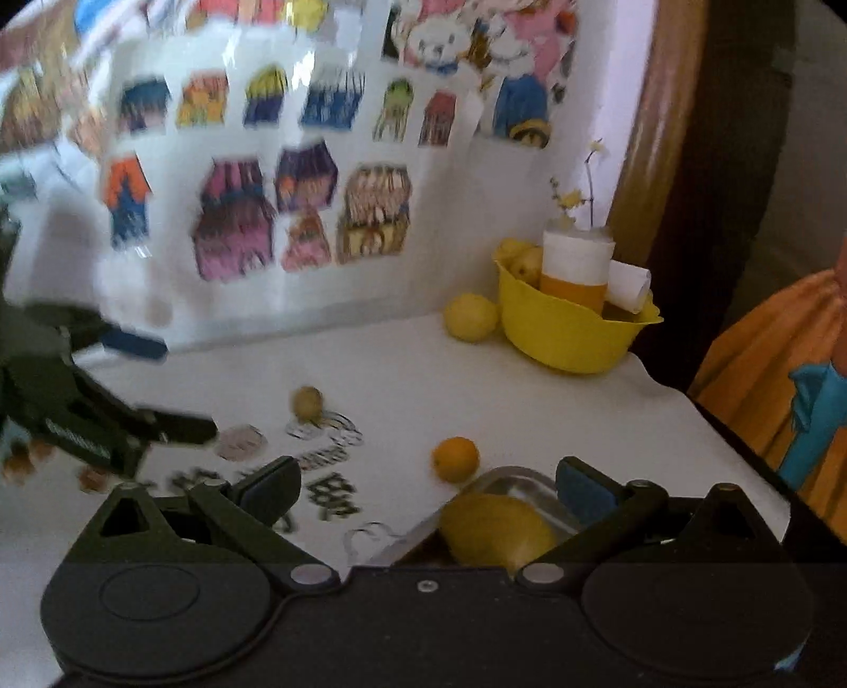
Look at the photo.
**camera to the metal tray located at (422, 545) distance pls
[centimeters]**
22.8cm

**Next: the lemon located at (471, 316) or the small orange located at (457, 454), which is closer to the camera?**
the small orange

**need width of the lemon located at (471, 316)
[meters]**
0.063m

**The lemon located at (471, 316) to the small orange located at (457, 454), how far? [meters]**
0.207m

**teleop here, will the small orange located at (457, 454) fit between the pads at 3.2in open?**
yes

